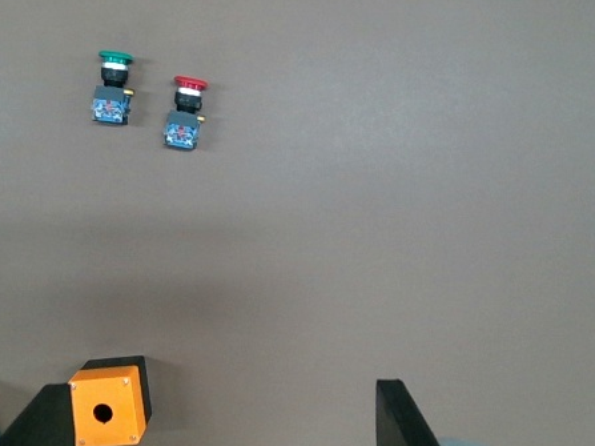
How long would a straight line from the surface at (x=521, y=314) to the surface at (x=36, y=325) be (inches)? Number only. 22.9
green button visible? Yes
Give a pixel on an orange box, and its distance along the optical axis in inches. Not visible? Then just say "N/A". (x=111, y=405), 22.0 inches
Would the red button be more than 50 inches from the camera in this shot? Not visible? Then just say "N/A". No
